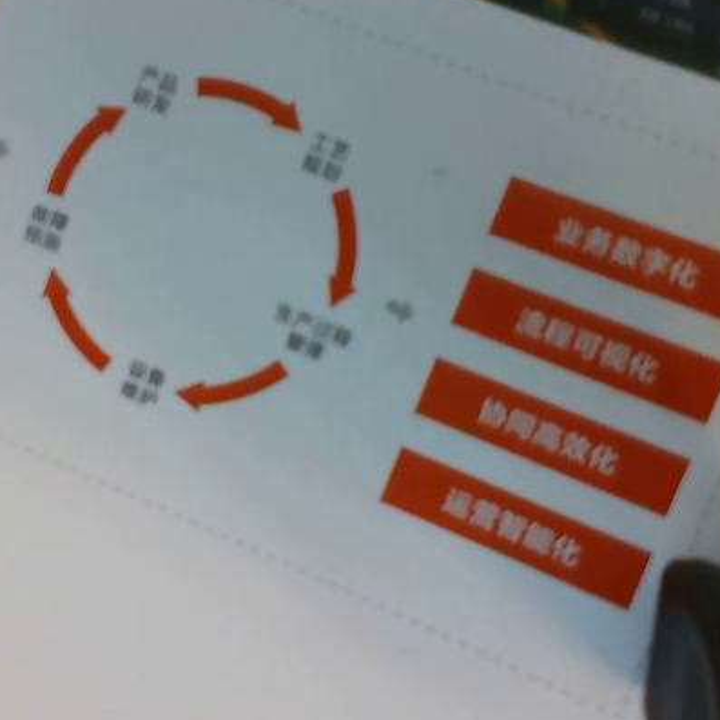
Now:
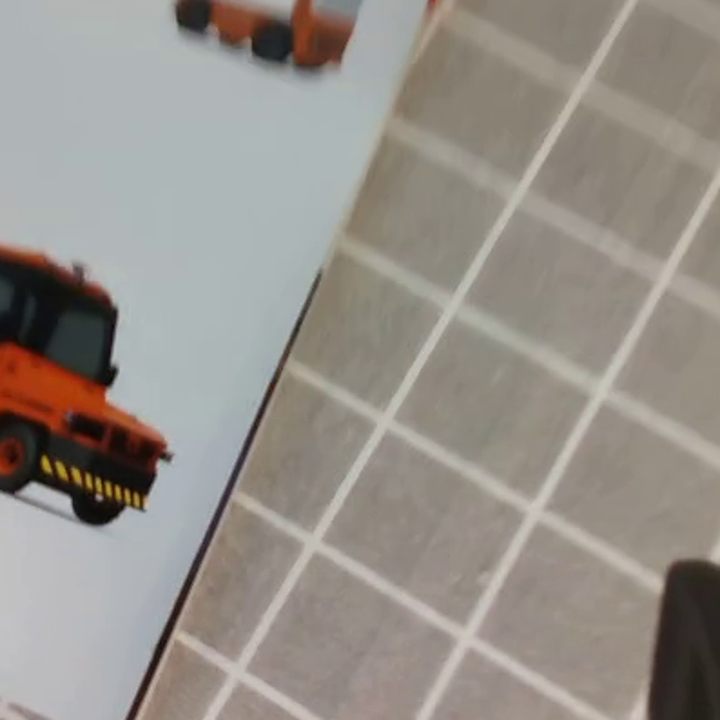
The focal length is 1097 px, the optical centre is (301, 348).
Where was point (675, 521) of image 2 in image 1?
out of view
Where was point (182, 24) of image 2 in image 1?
out of view
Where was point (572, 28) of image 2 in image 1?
out of view
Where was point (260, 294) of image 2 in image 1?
out of view
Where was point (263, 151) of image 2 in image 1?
out of view
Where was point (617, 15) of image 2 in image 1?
out of view
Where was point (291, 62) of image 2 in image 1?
out of view
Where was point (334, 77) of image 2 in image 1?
out of view
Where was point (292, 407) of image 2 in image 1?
out of view
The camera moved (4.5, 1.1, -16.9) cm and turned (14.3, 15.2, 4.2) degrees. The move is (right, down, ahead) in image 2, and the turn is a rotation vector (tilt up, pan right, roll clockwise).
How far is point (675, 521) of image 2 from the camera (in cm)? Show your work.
Match in image 1: out of view, so can't triangulate
Depth: about 30.7 cm
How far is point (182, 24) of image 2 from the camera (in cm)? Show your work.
Match in image 1: out of view, so can't triangulate
Depth: about 33.0 cm
